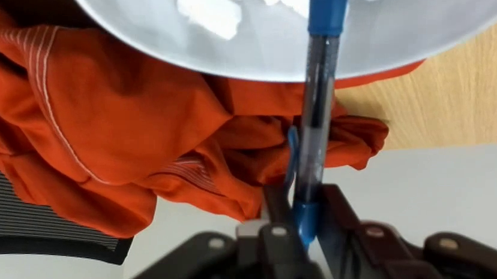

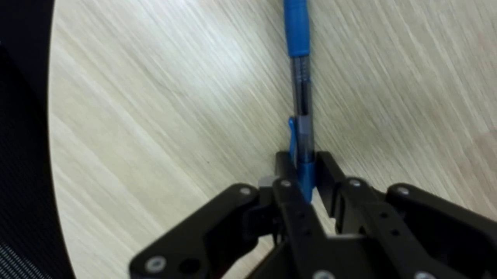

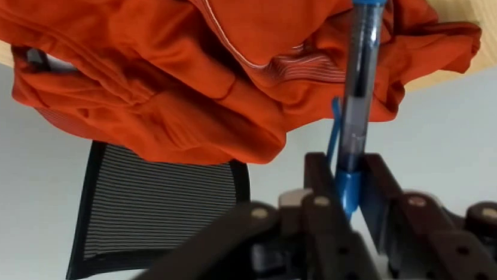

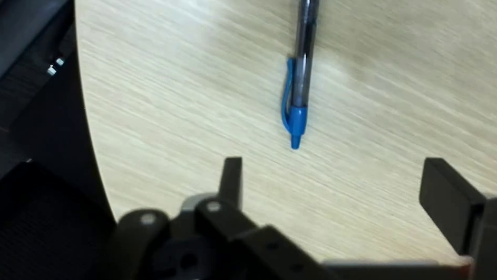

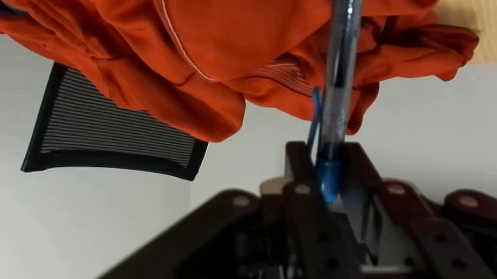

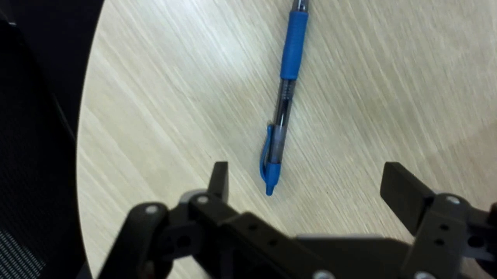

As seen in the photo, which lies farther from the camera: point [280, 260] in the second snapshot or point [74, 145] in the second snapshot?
point [74, 145] in the second snapshot
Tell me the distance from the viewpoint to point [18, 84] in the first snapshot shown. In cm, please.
29.5
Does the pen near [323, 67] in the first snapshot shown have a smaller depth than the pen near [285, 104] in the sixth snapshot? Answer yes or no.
Yes
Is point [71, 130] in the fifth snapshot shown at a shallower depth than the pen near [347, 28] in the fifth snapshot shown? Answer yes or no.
No
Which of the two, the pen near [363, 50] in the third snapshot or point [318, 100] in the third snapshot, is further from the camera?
point [318, 100] in the third snapshot
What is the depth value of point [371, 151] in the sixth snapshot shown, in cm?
19.9
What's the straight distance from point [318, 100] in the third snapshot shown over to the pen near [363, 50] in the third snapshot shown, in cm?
27.3
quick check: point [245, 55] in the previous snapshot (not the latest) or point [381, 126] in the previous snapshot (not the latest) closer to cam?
point [245, 55] in the previous snapshot (not the latest)
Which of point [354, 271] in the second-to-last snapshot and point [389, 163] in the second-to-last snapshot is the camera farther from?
point [389, 163] in the second-to-last snapshot
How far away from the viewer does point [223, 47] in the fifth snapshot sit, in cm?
26.9
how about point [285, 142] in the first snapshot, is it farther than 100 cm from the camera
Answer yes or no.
No
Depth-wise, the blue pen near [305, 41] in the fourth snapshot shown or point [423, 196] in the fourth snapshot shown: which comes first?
point [423, 196] in the fourth snapshot shown
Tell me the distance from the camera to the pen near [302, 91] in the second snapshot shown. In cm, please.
14.4
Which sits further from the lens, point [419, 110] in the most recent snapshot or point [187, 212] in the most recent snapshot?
point [419, 110] in the most recent snapshot
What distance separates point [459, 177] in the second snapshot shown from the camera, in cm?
17.0
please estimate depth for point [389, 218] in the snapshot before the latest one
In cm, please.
11.4
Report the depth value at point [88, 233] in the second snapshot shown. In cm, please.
18.3
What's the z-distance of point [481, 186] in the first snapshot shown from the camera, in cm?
112.6
